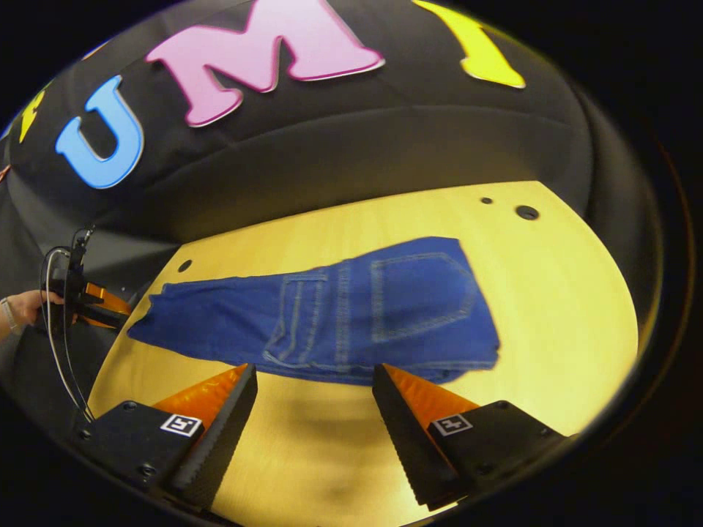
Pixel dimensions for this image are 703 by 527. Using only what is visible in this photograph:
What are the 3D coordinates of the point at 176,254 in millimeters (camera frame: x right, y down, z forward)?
(-628, -43, 674)

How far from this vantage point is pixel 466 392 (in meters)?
0.183

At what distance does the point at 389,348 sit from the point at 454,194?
16.06 inches

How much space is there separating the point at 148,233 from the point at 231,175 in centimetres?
42.5

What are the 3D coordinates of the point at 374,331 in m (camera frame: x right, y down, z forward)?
(0.025, 0.077, 0.228)

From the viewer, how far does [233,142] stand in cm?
36.4

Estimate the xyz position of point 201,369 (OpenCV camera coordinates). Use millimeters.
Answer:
(-229, 194, 277)

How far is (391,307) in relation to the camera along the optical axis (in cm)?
24.1

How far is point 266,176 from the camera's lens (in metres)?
0.453

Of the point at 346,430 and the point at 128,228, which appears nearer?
the point at 346,430

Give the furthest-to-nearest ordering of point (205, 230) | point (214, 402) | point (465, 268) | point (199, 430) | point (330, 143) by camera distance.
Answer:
1. point (205, 230)
2. point (330, 143)
3. point (465, 268)
4. point (214, 402)
5. point (199, 430)

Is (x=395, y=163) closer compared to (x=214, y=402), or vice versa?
(x=214, y=402)

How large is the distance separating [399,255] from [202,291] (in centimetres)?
38.1

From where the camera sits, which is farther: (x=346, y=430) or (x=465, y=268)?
(x=465, y=268)

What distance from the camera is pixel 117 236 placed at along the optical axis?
48.7cm

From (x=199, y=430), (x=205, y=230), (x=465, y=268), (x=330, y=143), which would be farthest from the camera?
(x=205, y=230)

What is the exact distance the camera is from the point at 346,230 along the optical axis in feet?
1.524

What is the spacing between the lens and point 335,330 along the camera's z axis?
9.49 inches

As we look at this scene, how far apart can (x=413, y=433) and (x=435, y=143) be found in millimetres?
492

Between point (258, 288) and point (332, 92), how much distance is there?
40.2 centimetres

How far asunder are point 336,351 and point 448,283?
14.3 centimetres

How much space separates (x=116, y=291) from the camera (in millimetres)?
536

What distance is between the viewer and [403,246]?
0.297 meters
